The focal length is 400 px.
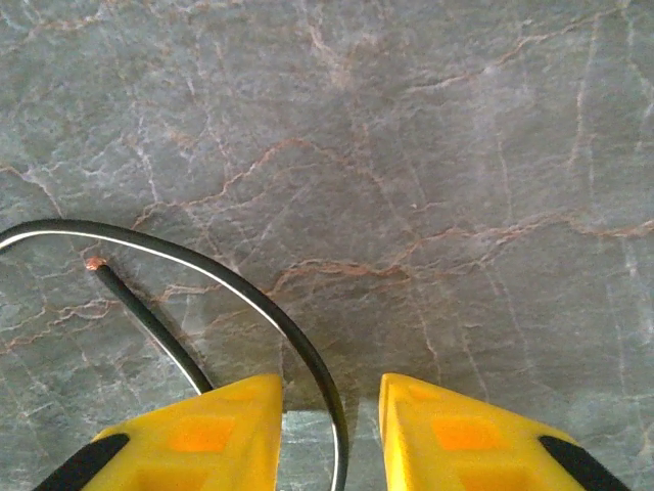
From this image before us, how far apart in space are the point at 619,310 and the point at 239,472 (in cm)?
8.0

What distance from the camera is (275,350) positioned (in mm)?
93

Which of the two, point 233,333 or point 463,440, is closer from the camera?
point 463,440

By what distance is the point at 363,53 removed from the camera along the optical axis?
2.97 inches

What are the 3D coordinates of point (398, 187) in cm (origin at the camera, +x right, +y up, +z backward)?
(1.4, 1.1, -8.1)

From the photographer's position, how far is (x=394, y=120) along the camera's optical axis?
0.255 feet

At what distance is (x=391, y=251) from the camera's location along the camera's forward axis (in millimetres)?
84

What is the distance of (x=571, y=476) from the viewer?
0.177 feet

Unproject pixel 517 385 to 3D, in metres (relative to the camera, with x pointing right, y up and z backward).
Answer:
(0.042, -0.032, -0.089)

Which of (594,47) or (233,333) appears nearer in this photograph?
(594,47)

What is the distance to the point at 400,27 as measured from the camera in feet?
0.24

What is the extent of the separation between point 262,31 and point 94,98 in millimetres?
38

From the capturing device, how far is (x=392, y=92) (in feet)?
0.25

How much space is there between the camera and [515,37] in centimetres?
7.2

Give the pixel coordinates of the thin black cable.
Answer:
[220,274]

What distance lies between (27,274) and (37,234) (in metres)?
0.01

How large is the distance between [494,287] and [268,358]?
0.05 meters
